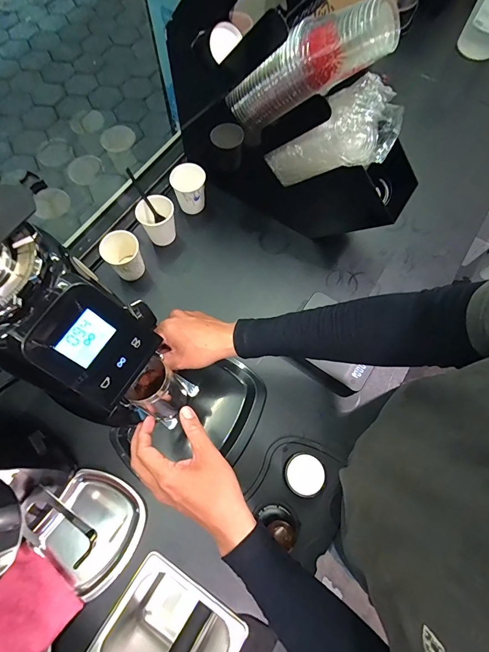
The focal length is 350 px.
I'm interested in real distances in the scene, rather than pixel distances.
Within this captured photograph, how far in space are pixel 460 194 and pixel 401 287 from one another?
2.345 ft

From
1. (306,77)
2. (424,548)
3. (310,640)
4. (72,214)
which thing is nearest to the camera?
(424,548)

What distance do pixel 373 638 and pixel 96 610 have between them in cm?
37.9

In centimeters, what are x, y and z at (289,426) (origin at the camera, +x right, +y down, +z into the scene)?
(7.6, 17.0, 58.8)

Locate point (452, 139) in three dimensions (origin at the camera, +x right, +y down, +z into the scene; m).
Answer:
(0.574, -0.515, 0.960)

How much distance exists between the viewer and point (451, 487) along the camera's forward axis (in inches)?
10.00

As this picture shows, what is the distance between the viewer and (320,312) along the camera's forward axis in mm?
436

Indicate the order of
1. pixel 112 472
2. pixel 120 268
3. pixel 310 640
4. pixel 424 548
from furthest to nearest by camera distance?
1. pixel 120 268
2. pixel 112 472
3. pixel 310 640
4. pixel 424 548

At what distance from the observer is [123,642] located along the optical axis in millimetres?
552

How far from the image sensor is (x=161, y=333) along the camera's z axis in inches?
18.20

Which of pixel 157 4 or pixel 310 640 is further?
pixel 157 4

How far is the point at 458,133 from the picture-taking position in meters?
0.94

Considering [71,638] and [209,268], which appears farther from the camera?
[209,268]

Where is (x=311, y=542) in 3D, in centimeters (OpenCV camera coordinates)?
(10.0, 32.3, 51.8)

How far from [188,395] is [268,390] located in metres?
0.18

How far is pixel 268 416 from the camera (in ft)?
1.95

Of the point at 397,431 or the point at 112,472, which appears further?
the point at 112,472

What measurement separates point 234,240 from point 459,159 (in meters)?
0.79

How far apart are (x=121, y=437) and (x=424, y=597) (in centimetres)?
45.7

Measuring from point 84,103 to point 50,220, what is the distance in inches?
34.35

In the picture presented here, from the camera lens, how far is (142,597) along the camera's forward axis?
0.64 meters

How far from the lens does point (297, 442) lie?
0.58 metres

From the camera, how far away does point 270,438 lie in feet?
1.91
